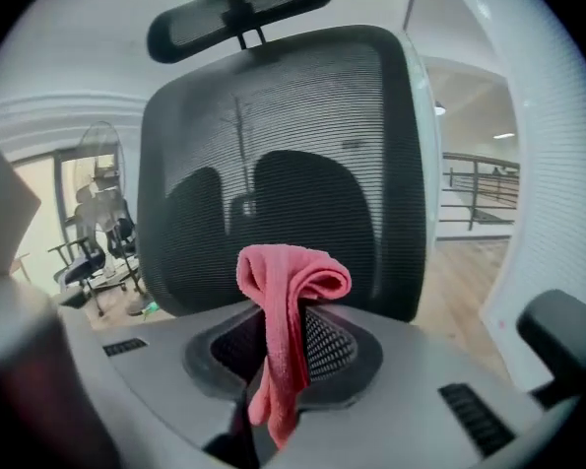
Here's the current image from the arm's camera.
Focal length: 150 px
Quick one: point <287, 269> or point <395, 214>, which is farther out from the camera? Answer in JSON.
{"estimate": "point <395, 214>"}
What distance separates the folded pink cloth at pixel <283, 314> from the camera? Measure in cm. Round it. Answer in JSON.
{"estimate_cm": 9}
the depth at point <293, 340>? Measure in cm. Round it. Answer in JSON.
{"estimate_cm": 9}
